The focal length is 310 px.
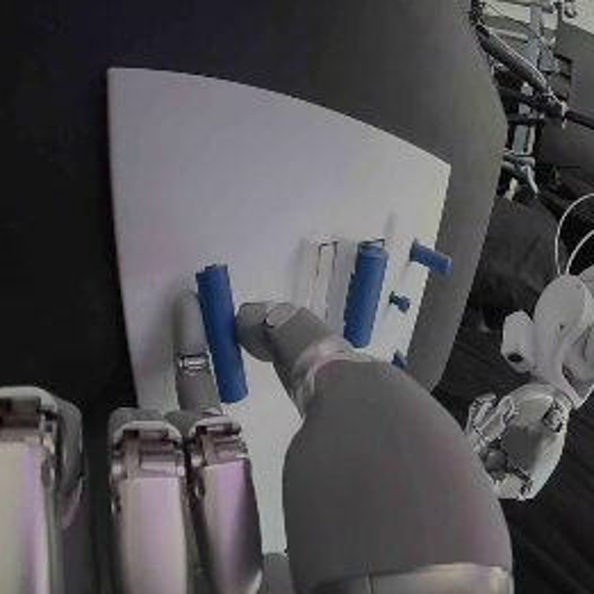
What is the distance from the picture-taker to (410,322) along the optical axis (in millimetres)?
385

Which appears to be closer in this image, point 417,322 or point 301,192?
point 301,192

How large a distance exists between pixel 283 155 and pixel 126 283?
9.7 centimetres

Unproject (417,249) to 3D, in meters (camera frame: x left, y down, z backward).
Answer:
(-0.124, -0.042, -0.308)

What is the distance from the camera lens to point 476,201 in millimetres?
539

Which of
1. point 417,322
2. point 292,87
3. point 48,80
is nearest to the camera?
point 48,80

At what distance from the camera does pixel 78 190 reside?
0.097 m

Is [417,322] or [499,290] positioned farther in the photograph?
[499,290]

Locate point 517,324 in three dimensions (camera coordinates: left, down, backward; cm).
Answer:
(-27.3, 1.4, -32.9)

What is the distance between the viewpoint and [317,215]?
0.650ft

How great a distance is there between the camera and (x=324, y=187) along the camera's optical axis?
0.196 metres

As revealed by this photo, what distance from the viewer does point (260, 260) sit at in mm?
172

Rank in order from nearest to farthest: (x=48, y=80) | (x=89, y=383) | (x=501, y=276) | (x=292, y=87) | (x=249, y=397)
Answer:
1. (x=48, y=80)
2. (x=89, y=383)
3. (x=292, y=87)
4. (x=249, y=397)
5. (x=501, y=276)

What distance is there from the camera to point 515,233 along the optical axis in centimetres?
126.1

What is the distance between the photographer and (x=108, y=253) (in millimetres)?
111

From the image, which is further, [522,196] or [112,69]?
[522,196]

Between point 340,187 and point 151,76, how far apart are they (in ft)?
0.442

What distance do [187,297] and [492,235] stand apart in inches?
59.59

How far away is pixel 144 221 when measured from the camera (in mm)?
116

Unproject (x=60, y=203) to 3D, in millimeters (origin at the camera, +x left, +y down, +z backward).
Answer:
(85, -32, -92)

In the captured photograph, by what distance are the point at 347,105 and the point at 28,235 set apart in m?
0.189

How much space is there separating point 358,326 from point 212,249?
121mm

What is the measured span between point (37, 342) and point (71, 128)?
6.8 centimetres
